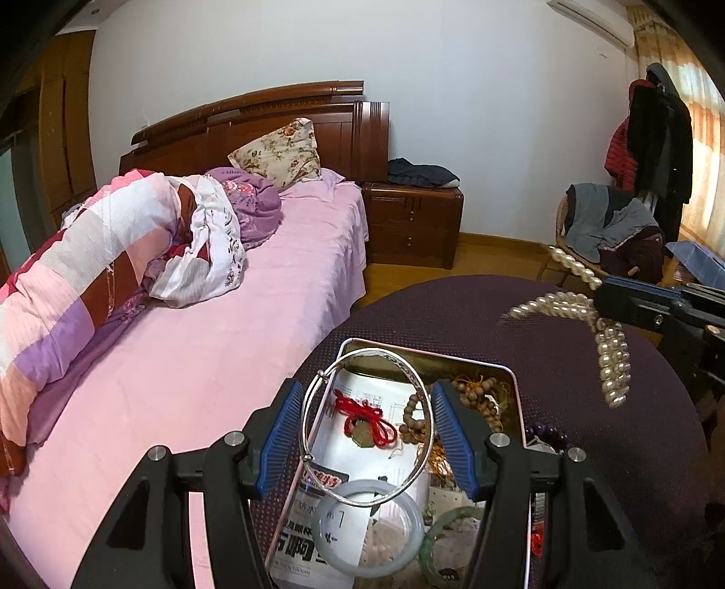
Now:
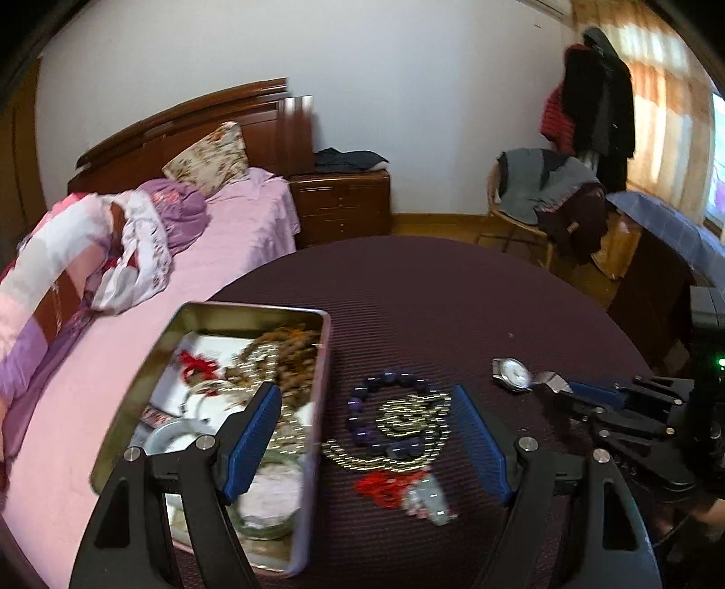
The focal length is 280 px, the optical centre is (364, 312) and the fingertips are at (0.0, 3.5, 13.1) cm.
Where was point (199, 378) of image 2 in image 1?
[364, 428]
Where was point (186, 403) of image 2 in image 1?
[353, 458]
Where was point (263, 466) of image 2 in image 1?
[454, 521]
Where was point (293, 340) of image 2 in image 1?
[470, 391]
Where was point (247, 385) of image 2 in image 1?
[420, 438]
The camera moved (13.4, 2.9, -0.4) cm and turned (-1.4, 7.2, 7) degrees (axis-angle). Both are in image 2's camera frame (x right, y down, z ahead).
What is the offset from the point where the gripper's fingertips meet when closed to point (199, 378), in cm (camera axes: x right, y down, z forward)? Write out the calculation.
Same point in image 1: (364, 428)
Lens distortion: too large to triangulate
Depth ≈ 21.3 cm
Right of the camera ≈ -14.8 cm
Down from the camera ≈ 5.9 cm
From the fingertips = (right, down, depth) − fingertips = (-14.8, 5.9, 21.3) − (0.0, 3.5, 13.1) = (-14.8, 2.4, 8.2) cm
Between the fingers? no
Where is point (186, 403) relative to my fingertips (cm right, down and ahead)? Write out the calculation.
Same point in image 1: (353, 458)
Lens distortion: too large to triangulate
Depth ≈ 19.6 cm
Right of the camera ≈ -15.4 cm
Down from the camera ≈ 7.8 cm
From the fingertips = (right, down, depth) − fingertips = (-15.4, 7.8, 19.6) − (0.0, 3.5, 13.1) = (-15.4, 4.3, 6.5) cm
Between the fingers? no
